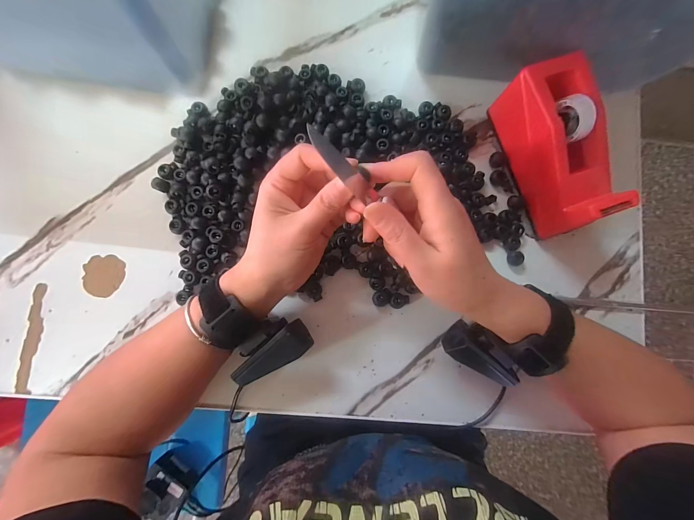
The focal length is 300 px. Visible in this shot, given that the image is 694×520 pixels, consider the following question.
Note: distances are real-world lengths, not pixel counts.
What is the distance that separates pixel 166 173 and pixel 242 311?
176 millimetres

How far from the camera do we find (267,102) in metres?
0.29

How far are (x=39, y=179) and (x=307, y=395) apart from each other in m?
0.34

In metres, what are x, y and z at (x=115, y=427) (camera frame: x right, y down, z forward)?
(-0.173, 0.125, 0.225)

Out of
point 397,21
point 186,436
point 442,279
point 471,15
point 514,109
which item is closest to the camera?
point 442,279

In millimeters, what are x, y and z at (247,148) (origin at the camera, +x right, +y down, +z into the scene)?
(-96, -108, 290)

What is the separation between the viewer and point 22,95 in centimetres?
30.4

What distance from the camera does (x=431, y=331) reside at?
0.982 feet

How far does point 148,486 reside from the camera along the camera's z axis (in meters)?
0.50

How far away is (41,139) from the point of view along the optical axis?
302 mm

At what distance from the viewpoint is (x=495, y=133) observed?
12.54 inches

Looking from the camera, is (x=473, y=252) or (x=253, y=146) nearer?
(x=473, y=252)

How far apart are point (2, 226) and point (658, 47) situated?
2.041 ft

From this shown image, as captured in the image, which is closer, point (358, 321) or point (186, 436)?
point (358, 321)

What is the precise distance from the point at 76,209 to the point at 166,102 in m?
0.14

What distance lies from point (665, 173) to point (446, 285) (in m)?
1.34

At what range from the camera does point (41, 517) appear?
0.17 metres

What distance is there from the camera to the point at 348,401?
11.63 inches

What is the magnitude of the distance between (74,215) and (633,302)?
1.890 ft

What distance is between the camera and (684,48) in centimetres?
26.0

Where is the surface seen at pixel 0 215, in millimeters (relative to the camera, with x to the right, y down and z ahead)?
(-337, -44, 293)

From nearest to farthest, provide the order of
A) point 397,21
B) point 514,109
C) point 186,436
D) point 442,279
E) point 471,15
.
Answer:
point 442,279
point 471,15
point 514,109
point 397,21
point 186,436

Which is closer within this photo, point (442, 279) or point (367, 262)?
point (442, 279)
